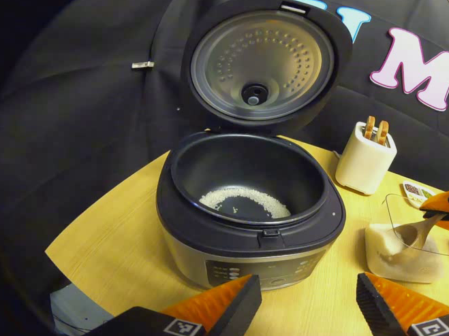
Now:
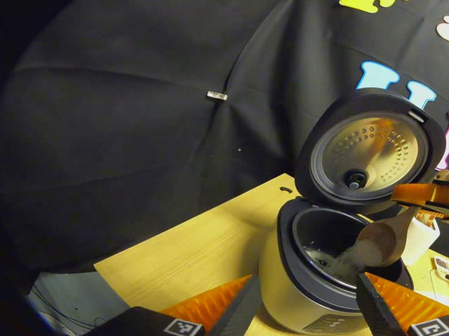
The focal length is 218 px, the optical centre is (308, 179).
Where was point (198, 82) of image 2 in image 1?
[121, 59]
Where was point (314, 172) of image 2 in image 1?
[203, 96]
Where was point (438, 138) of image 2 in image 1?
[337, 31]
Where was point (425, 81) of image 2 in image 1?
[356, 5]
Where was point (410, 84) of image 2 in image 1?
[340, 9]
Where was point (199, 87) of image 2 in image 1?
[122, 63]
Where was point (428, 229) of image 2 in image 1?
[383, 148]
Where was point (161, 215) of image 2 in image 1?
hidden
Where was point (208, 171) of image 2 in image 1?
[152, 140]
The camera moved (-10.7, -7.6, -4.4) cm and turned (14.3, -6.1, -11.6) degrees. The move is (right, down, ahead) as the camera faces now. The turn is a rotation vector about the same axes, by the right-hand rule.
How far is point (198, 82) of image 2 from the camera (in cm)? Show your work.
Match in image 1: (121, 59)
Lens distortion: too large to triangulate
Depth ≈ 65.9 cm
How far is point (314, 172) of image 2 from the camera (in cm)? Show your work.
Match in image 1: (203, 96)
Lens distortion: too large to triangulate
Depth ≈ 35.8 cm
